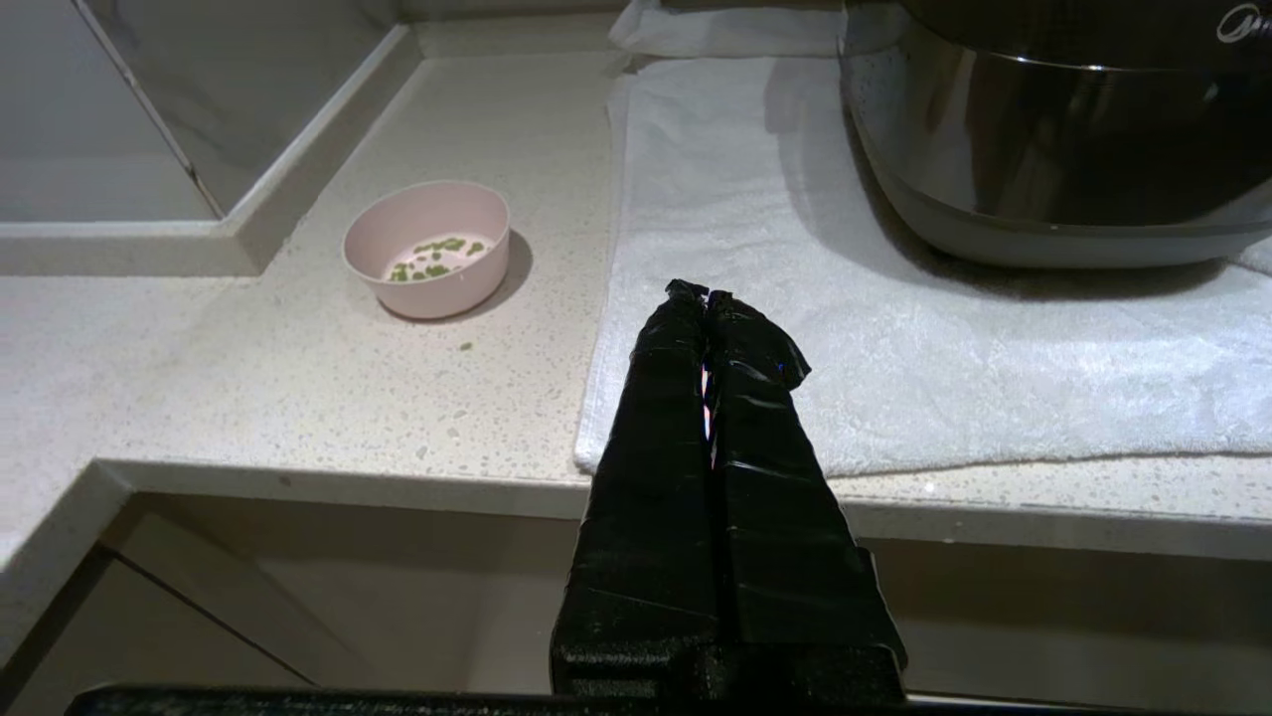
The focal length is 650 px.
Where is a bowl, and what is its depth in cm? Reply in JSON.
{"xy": [425, 240], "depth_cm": 52.0}
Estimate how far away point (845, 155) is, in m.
0.540
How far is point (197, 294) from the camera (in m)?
0.511
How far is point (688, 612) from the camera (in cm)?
6.9
